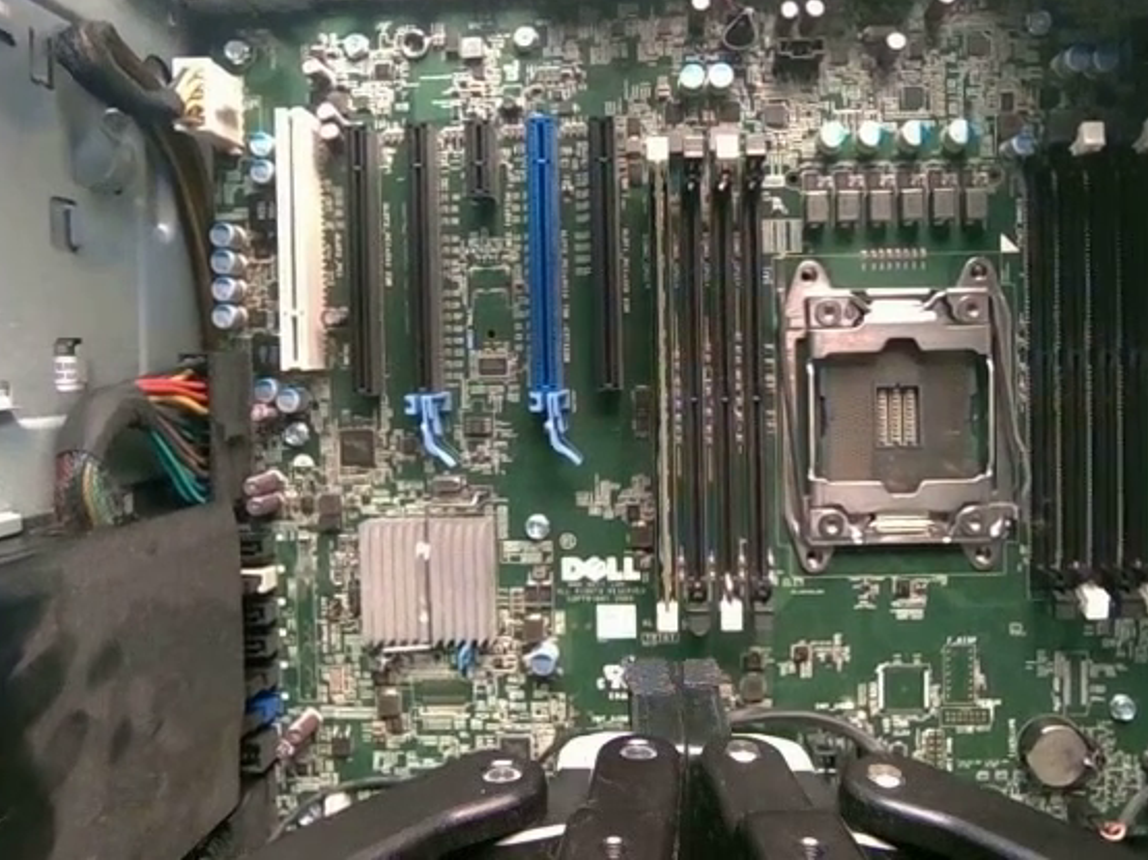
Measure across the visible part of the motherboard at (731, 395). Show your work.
Real size: about 26.3 cm
Endpoints: (256, 409), (1035, 387)
Size in pixels = sqrt((1035 - 256)^2 + (409 - 387)^2) = 779 px
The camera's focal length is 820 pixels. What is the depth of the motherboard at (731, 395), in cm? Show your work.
Distance = focal length * real size / size in pixels = 820 * 26.3 / 779 = 27.7 cm
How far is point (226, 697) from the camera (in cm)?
25.2
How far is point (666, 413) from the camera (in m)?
0.28
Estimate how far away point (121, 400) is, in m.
0.23
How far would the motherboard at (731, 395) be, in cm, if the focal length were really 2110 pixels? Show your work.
Distance = focal length * real size / size in pixels = 2110 * 26.3 / 779 = 71.2 cm
